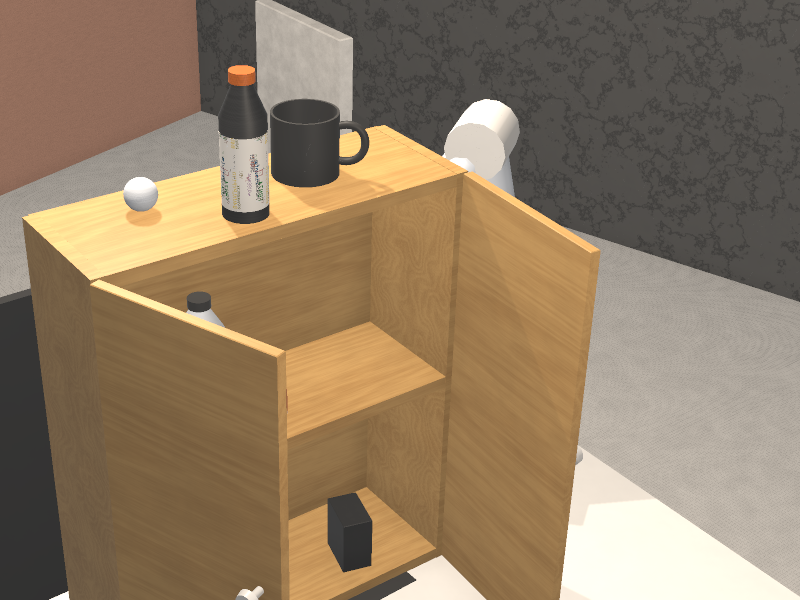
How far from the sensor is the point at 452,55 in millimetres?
4811

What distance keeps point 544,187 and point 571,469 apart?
10.618 ft

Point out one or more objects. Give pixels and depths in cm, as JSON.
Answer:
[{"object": "ball", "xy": [140, 194], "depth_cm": 151.8}, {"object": "mug", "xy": [309, 144], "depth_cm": 158.7}]

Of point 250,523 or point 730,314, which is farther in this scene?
point 730,314

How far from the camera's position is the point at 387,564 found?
192.7cm

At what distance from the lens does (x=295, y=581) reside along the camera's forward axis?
188.9 cm

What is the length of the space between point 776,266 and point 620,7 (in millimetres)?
995

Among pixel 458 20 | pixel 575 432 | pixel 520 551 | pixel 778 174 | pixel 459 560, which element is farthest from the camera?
pixel 458 20

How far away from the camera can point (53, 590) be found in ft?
7.71

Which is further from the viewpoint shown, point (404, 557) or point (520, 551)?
point (404, 557)

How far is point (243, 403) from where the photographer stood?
1335mm

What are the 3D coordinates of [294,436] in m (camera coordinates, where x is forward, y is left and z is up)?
(1.682, 0.133, -0.173)

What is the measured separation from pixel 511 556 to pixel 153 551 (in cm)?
51.6

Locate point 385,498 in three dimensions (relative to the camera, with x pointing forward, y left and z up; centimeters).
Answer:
(204.3, 2.2, -30.5)

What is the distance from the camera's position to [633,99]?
4.45 meters

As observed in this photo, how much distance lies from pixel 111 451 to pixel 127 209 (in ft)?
0.92

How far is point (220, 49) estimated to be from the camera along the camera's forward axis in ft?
17.97

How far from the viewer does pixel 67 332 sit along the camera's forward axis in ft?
4.93
